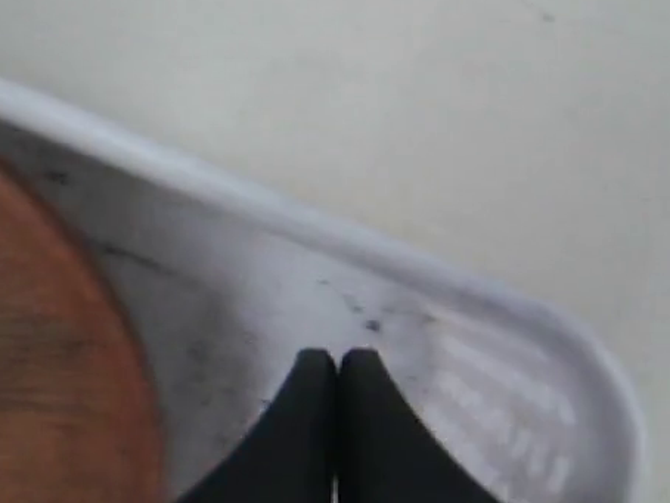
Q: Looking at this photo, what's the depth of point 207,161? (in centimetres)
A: 18.1 cm
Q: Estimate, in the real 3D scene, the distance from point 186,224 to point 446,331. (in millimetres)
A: 70 mm
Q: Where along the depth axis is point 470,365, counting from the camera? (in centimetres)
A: 18.2 cm
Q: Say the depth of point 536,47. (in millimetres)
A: 183 mm
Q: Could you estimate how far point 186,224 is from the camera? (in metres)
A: 0.181 m
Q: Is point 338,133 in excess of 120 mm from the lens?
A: Yes
